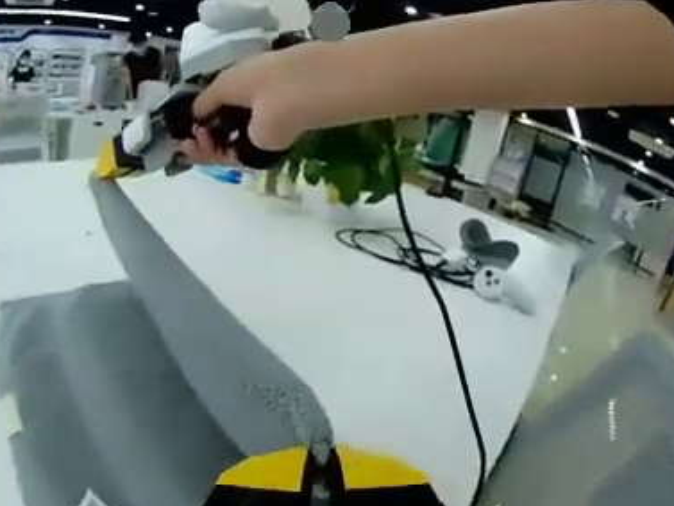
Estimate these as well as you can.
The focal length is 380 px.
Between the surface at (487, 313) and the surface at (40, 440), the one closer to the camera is the surface at (40, 440).
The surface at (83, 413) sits 21 centimeters from the camera.
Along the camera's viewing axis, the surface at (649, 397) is 21 centimeters out.
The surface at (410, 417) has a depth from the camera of 33 centimeters.
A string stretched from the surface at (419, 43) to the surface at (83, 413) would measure 32 centimeters.
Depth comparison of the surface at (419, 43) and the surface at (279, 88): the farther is the surface at (279, 88).
